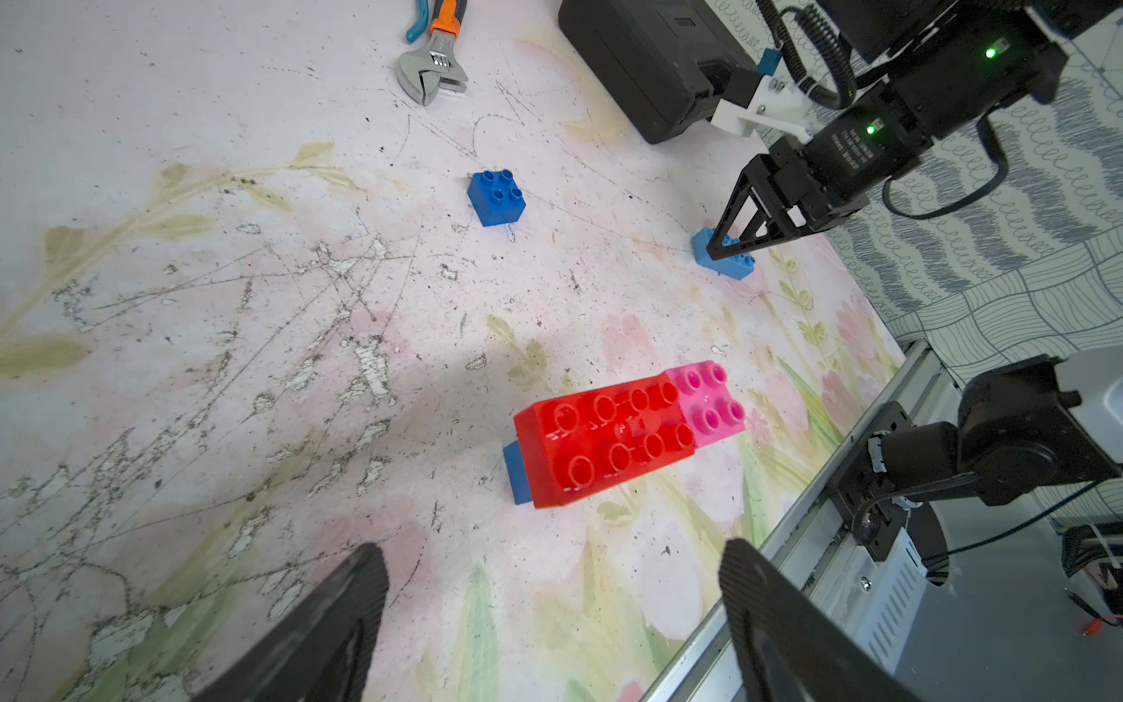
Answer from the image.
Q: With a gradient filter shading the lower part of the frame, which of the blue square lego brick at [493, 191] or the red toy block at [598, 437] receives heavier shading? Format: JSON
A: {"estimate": "the red toy block"}
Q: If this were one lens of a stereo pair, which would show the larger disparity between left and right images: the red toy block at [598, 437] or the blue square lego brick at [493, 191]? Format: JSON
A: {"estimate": "the red toy block"}
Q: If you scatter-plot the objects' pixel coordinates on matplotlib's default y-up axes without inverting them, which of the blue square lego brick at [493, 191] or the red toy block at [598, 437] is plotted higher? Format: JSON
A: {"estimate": "the red toy block"}
